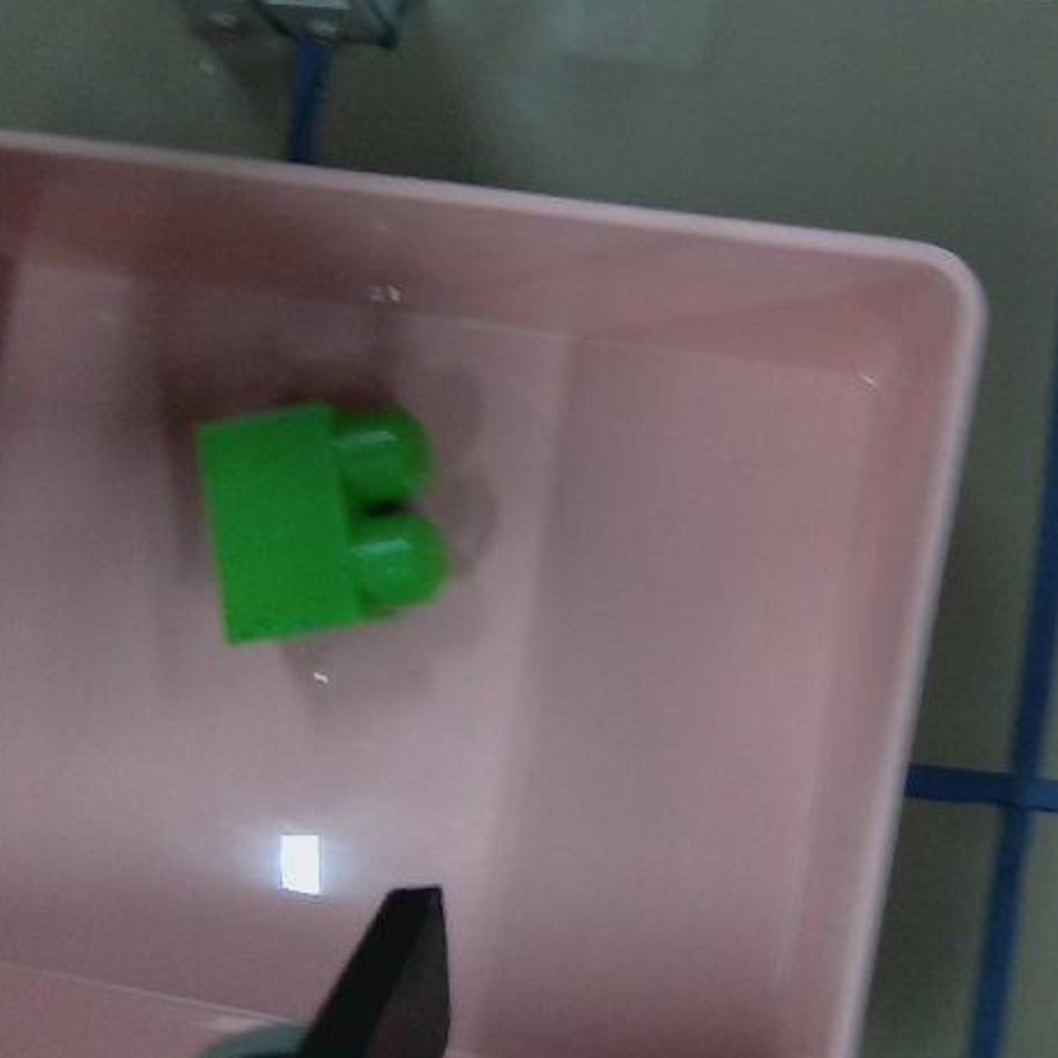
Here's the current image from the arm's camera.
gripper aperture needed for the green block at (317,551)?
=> The green block at (317,551) has a width of 5.1 cm.
